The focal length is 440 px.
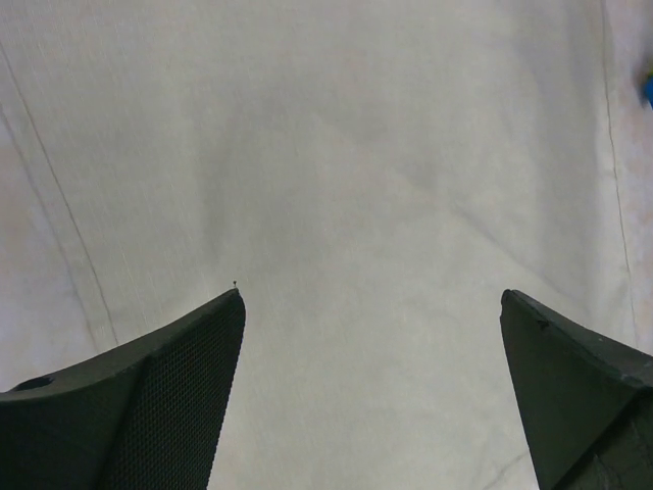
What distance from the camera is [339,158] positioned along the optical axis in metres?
0.294

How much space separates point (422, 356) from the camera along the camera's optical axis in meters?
0.332

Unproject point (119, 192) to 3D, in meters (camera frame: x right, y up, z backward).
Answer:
(-0.106, 0.027, -0.240)

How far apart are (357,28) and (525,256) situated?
0.237 metres

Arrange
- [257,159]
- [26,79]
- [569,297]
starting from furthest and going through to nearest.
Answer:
[569,297] → [257,159] → [26,79]

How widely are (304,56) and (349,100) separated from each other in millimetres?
40

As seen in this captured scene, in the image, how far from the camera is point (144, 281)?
0.248m

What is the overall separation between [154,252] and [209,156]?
0.061 meters

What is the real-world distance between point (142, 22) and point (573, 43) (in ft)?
1.224

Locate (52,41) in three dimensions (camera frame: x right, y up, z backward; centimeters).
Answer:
(-13.1, 9.8, -22.5)

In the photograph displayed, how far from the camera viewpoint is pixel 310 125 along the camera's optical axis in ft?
0.931

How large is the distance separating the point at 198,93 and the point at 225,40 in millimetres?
36

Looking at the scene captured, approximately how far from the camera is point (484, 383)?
36.3 centimetres

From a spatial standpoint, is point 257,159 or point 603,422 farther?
point 257,159

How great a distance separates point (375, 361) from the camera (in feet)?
1.032

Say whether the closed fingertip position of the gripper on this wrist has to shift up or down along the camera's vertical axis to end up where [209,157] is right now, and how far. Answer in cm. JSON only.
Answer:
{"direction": "up", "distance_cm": 6.9}

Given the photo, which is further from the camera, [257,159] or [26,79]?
[257,159]

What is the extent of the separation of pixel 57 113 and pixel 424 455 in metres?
0.329

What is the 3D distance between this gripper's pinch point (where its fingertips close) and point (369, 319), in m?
0.166

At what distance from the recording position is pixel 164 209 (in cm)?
25.0

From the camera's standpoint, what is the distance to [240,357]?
272 mm

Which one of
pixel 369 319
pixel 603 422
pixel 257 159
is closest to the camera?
pixel 603 422

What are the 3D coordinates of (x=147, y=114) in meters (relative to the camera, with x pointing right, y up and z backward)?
(-0.094, 0.069, -0.244)

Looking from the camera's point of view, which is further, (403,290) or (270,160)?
(403,290)

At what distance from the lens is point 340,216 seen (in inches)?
11.66

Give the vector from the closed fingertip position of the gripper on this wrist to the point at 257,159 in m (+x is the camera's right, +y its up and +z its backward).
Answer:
(-0.056, 0.070, -0.122)

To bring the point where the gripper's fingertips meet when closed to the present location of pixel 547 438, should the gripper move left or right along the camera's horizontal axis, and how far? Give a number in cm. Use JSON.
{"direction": "right", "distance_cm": 3.9}
